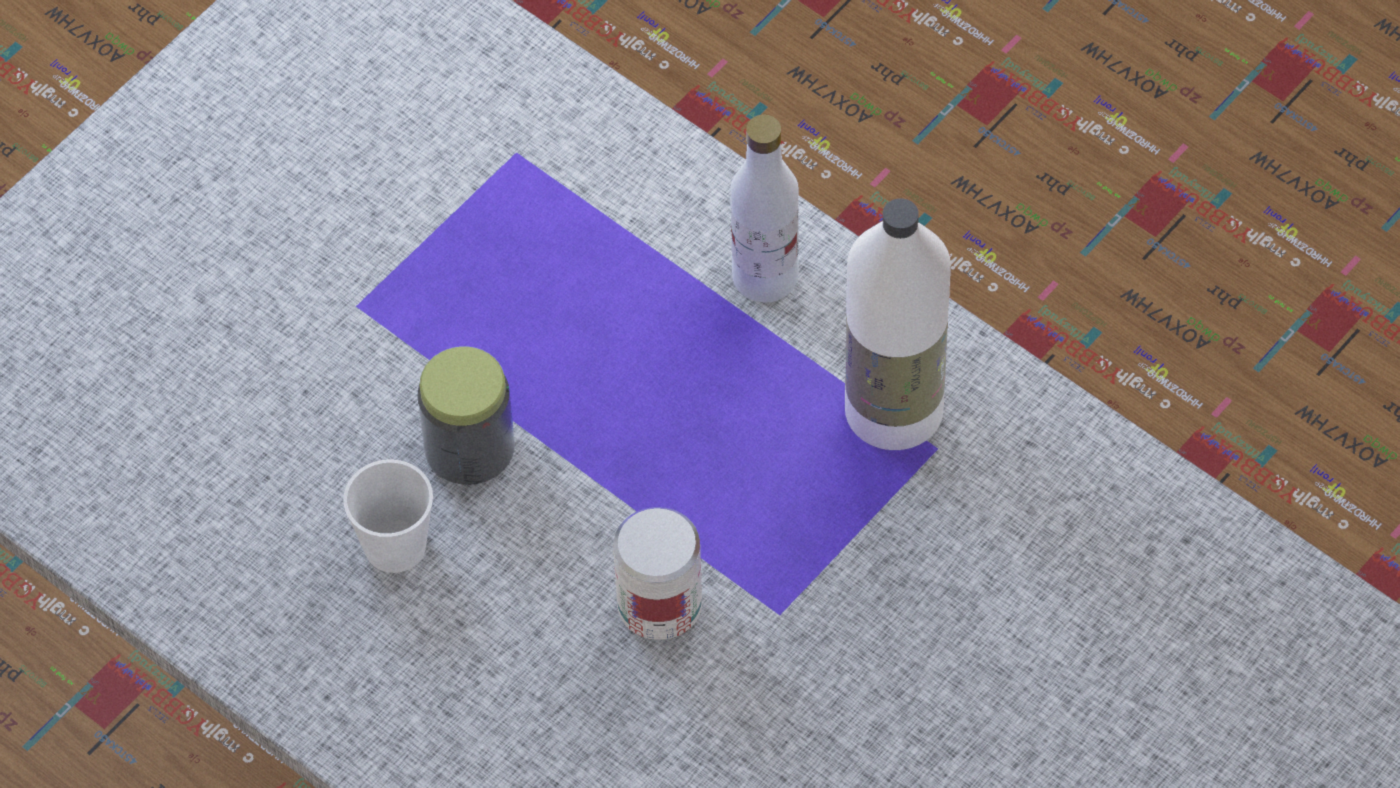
depth of the can located at x=658, y=573: 4.01 meters
more remote of the cup located at x=390, y=513 and the point at x=814, y=190: The point at x=814, y=190
the bottle located at x=896, y=330 z distance from camera: 4.03 meters
the point at x=459, y=461 camera depth: 4.15 meters
the point at x=639, y=385 depth estimate: 4.24 meters
